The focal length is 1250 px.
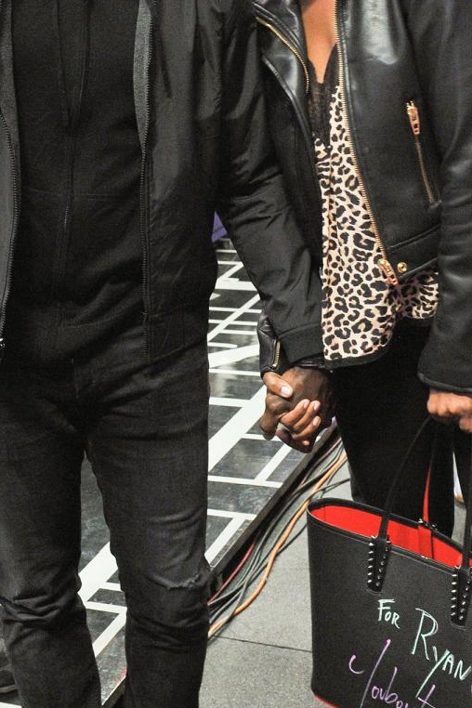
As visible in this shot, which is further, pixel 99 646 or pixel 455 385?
pixel 99 646

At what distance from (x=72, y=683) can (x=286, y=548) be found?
117 cm

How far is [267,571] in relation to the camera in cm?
278

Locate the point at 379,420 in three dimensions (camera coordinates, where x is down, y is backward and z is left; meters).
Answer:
(0.09, -1.69, -0.19)

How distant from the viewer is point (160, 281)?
1622 mm

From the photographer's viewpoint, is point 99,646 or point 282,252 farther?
point 99,646

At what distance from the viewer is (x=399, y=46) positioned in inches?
57.9

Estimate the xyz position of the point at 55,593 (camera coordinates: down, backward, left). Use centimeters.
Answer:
(33, -175, 25)

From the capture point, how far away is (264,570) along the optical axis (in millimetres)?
2788

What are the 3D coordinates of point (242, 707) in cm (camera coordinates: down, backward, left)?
(64, -230, -1)

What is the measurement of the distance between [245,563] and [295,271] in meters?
1.29

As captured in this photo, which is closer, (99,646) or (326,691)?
(326,691)

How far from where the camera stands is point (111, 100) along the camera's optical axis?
5.08 ft

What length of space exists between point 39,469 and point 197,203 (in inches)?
16.7

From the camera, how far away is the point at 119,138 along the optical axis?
61.7 inches

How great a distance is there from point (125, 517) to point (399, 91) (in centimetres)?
70

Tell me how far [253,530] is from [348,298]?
1.42 metres

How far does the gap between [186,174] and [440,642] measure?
0.68m

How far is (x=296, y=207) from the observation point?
166cm

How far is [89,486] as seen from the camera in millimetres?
3262

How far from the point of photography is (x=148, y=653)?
1.81m
